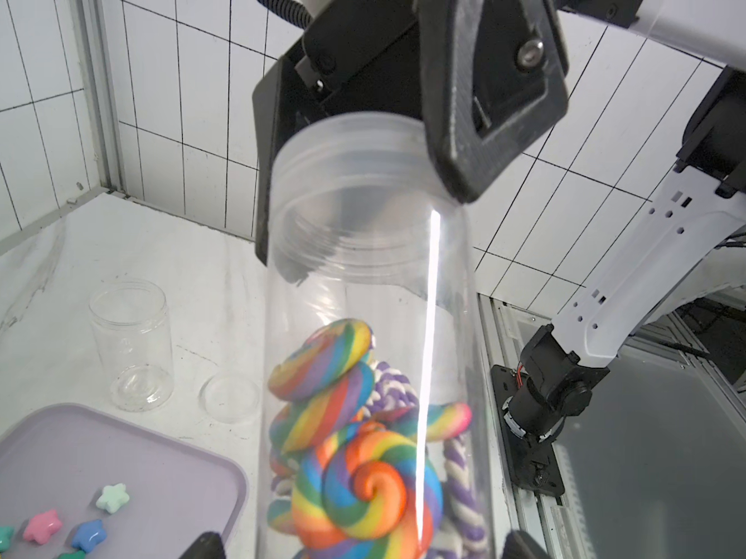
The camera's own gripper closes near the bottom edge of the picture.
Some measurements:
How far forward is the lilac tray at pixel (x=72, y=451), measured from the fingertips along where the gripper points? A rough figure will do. 0.20 m
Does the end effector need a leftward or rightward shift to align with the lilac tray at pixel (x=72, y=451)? Left
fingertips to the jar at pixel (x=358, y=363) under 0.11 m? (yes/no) Yes
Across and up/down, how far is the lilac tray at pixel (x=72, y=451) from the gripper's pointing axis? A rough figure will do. 0.26 m to the left / 0.16 m down
